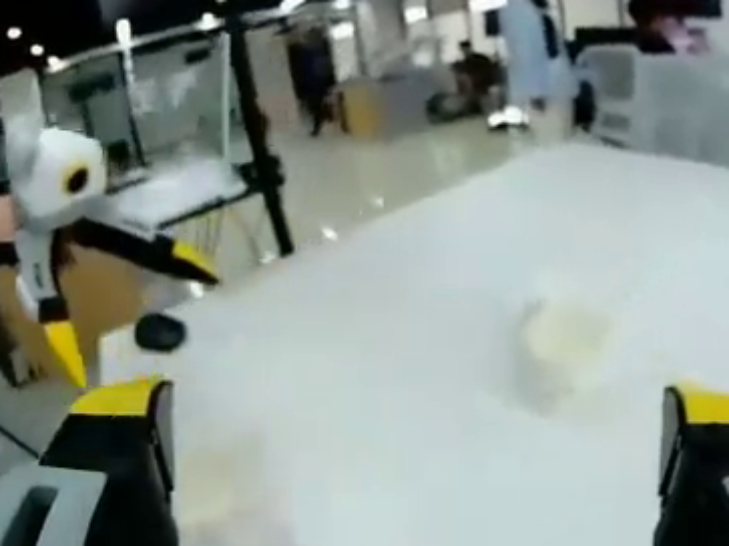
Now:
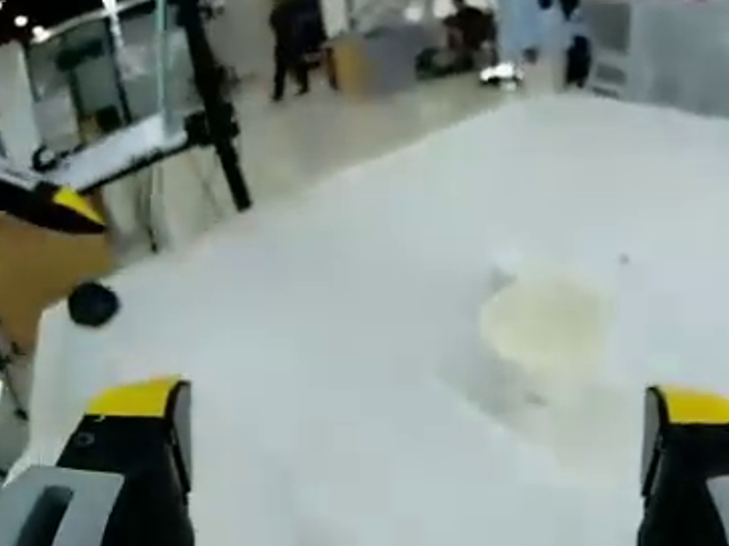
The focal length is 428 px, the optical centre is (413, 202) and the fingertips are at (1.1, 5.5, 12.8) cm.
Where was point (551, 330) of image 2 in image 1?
[571, 352]
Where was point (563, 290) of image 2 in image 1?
[582, 316]
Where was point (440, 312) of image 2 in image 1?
[479, 337]
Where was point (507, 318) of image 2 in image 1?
[534, 342]
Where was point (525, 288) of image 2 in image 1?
[549, 315]
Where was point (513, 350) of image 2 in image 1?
[538, 370]
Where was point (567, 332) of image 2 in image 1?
[585, 353]
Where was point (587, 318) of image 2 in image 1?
[603, 340]
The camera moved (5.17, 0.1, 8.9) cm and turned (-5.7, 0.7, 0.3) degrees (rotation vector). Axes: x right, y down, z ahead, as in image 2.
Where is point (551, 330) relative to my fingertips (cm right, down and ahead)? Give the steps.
Match in image 1: (571, 352)
Lens distortion: too large to triangulate
Depth by eye ≈ 22.0 cm
Right of the camera ≈ 7.6 cm
Down from the camera ≈ 7.1 cm
Offset = (right, down, depth) - fingertips = (7.6, 7.1, 22.0) - (1.1, 5.5, 12.8) = (6.5, 1.6, 9.2) cm
Between the fingers? no
